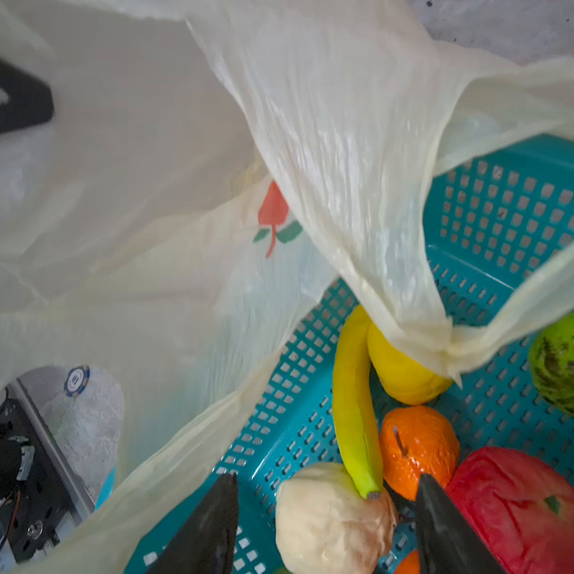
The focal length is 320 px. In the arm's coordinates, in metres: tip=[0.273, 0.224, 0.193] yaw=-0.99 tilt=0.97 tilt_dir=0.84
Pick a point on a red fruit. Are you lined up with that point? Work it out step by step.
Red fruit: pixel (525, 508)
Where the gripper would land, going straight down: (397, 481)
Gap right in the picture ≈ 0.067 m
Gap up in the picture ≈ -0.011 m
Picture right, in the arm's axes = (cos(yaw), sin(yaw)) = (cos(-0.99), sin(-0.99)) = (0.549, -0.836)
Picture up, in the arm's axes = (-sin(yaw), cos(yaw)) = (0.836, 0.549)
Move = gap right × picture right + gap up × picture up = 0.067 × (0.549, -0.836) + (-0.011) × (0.836, 0.549) = (0.028, -0.062) m
Goal = tip + move = (0.273, 0.224) + (0.028, -0.062) = (0.301, 0.162) m
Distance to move = √(0.028² + (-0.062)²) = 0.068 m
Lined up (within 0.02 m)? 0.068 ≥ 0.02, so no
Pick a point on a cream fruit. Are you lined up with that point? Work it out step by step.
Cream fruit: pixel (331, 517)
Where the gripper would land, going straight down: (397, 481)
Gap right in the picture ≈ -0.037 m
Gap up in the picture ≈ -0.018 m
Picture right, in the arm's axes = (cos(yaw), sin(yaw)) = (cos(-0.99), sin(-0.99)) = (0.549, -0.836)
Picture up, in the arm's axes = (-sin(yaw), cos(yaw)) = (0.836, 0.549)
Move = gap right × picture right + gap up × picture up = -0.037 × (0.549, -0.836) + (-0.018) × (0.836, 0.549) = (-0.035, 0.021) m
Goal = tip + move = (0.273, 0.224) + (-0.035, 0.021) = (0.238, 0.245) m
Distance to move = √((-0.035)² + 0.021²) = 0.041 m
Lined up (within 0.02 m)? 0.041 ≥ 0.02, so no
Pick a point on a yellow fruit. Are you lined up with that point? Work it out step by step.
Yellow fruit: pixel (405, 379)
Where the gripper would land, going straight down: (397, 481)
Gap right in the picture ≈ 0.013 m
Gap up in the picture ≈ 0.057 m
Picture right, in the arm's axes = (cos(yaw), sin(yaw)) = (cos(-0.99), sin(-0.99)) = (0.549, -0.836)
Picture up, in the arm's axes = (-sin(yaw), cos(yaw)) = (0.836, 0.549)
Move = gap right × picture right + gap up × picture up = 0.013 × (0.549, -0.836) + 0.057 × (0.836, 0.549) = (0.055, 0.020) m
Goal = tip + move = (0.273, 0.224) + (0.055, 0.020) = (0.328, 0.244) m
Distance to move = √(0.055² + 0.020²) = 0.059 m
Lined up (within 0.02 m)? 0.059 ≥ 0.02, so no
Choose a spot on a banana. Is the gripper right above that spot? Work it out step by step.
Banana: pixel (353, 398)
Where the gripper would land, going straight down: (397, 481)
Gap right in the picture ≈ -0.024 m
Gap up in the picture ≈ 0.048 m
Picture right, in the arm's axes = (cos(yaw), sin(yaw)) = (cos(-0.99), sin(-0.99)) = (0.549, -0.836)
Picture up, in the arm's axes = (-sin(yaw), cos(yaw)) = (0.836, 0.549)
Move = gap right × picture right + gap up × picture up = -0.024 × (0.549, -0.836) + 0.048 × (0.836, 0.549) = (0.027, 0.046) m
Goal = tip + move = (0.273, 0.224) + (0.027, 0.046) = (0.300, 0.270) m
Distance to move = √(0.027² + 0.046²) = 0.053 m
Lined up (within 0.02 m)? 0.053 ≥ 0.02, so no
